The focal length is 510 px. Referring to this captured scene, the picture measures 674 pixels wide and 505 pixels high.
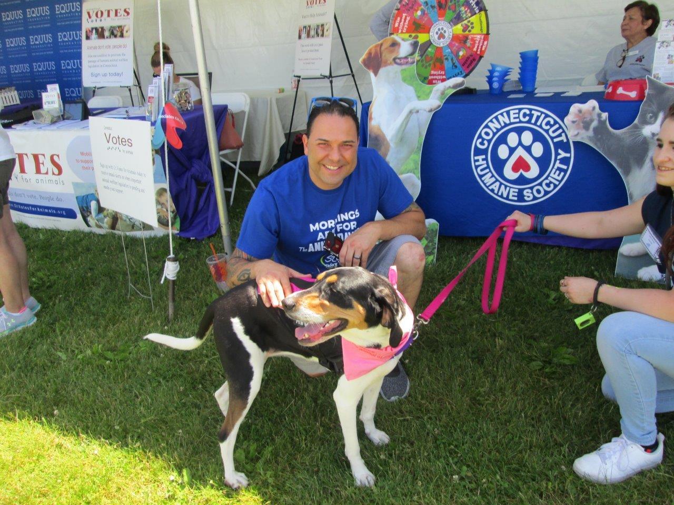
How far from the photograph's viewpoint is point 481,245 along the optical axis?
407cm

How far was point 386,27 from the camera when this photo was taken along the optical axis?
14.5ft

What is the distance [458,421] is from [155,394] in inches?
59.7

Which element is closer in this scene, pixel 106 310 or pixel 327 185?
pixel 327 185

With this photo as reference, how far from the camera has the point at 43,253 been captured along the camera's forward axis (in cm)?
443

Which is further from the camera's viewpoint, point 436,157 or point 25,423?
point 436,157

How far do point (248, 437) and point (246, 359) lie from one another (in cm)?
60

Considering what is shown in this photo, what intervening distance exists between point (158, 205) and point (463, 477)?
3.44 meters

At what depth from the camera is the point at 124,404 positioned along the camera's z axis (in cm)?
257

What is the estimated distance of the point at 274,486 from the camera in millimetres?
2055

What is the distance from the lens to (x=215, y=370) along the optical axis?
274 cm

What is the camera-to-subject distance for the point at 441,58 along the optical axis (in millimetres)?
3840

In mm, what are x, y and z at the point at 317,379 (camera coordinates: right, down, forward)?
(-99, 657, 2621)

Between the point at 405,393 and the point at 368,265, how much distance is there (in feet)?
2.13

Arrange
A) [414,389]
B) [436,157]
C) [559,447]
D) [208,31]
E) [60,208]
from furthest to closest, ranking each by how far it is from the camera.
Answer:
[208,31] → [60,208] → [436,157] → [414,389] → [559,447]

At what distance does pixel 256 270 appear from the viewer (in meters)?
2.11

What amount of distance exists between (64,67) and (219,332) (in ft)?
25.1

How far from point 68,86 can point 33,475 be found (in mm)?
7304

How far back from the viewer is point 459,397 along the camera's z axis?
2.41m

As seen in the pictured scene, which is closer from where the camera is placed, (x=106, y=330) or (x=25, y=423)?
(x=25, y=423)

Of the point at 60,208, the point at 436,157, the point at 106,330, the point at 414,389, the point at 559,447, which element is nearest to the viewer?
the point at 559,447

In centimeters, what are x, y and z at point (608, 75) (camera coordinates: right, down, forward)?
(238, -156, 446)

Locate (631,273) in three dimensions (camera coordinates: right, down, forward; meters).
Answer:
(1.93, 0.14, 3.32)
